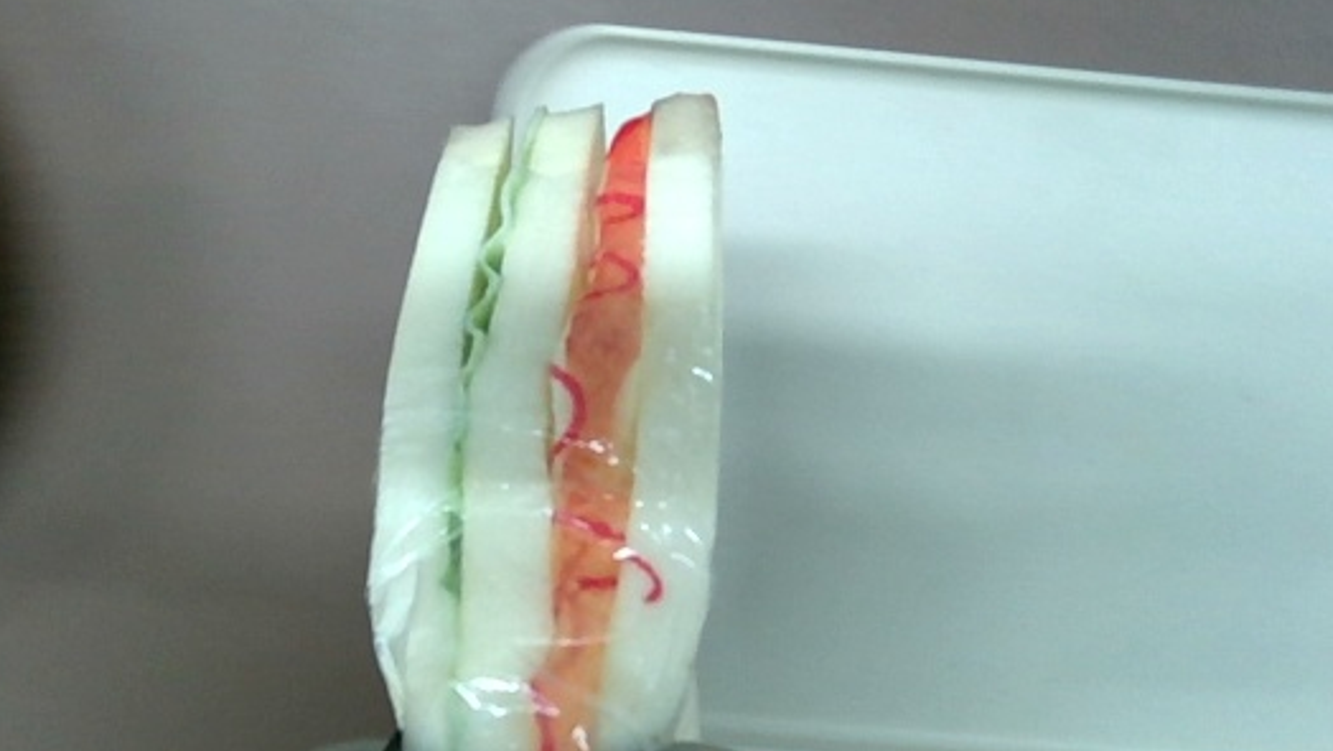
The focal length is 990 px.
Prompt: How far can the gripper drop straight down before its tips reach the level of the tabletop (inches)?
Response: 8.2 inches

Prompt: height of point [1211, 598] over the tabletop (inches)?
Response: 0.0 inches

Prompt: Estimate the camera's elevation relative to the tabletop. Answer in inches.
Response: 14.0 inches

